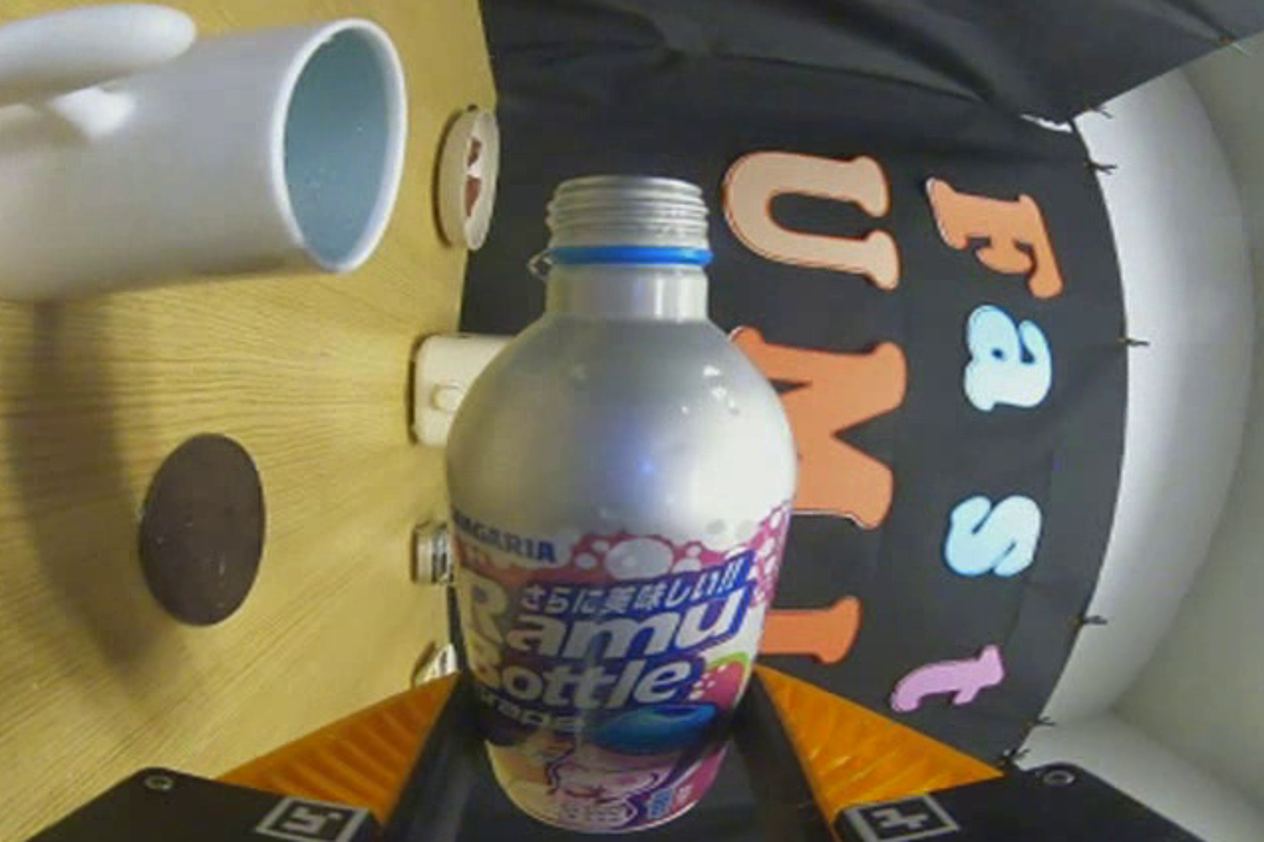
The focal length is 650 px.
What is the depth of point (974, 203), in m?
0.784
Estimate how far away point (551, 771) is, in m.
0.120
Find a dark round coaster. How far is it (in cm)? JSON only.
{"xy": [207, 495], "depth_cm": 22.7}
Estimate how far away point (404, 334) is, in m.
0.515
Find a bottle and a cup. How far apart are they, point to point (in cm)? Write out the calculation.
Bottle: at (623, 445), depth ≈ 9.2 cm
Cup: at (163, 157), depth ≈ 9.0 cm
Gap across the image ≈ 10.5 cm
Depth gap = 9.2 - 9.0 = 0.2 cm
Total distance = sqrt(gap across the image^2 + depth gap^2) = sqrt(10.5^2 + 0.2^2) = 10.5 cm
